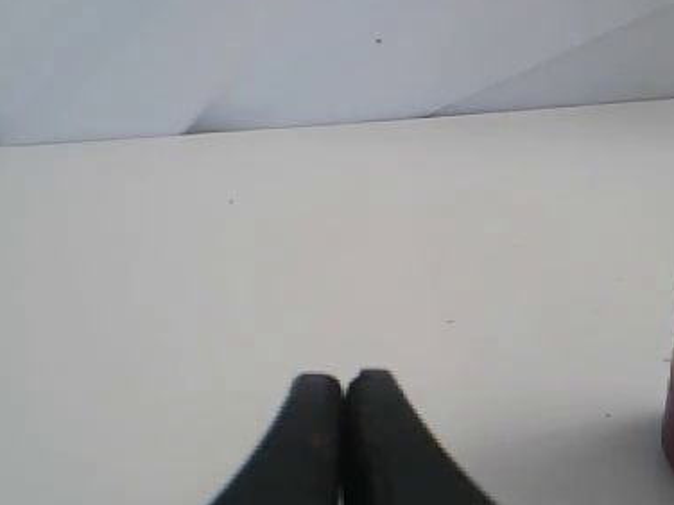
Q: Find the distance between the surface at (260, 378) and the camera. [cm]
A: 42.9 cm
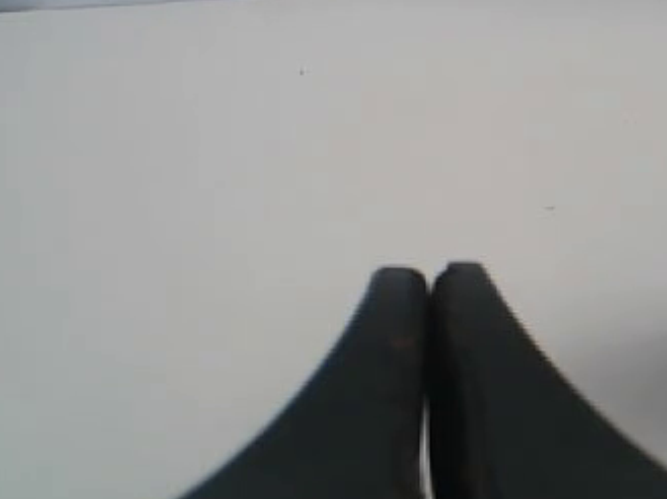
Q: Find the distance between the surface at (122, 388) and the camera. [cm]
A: 39.7 cm
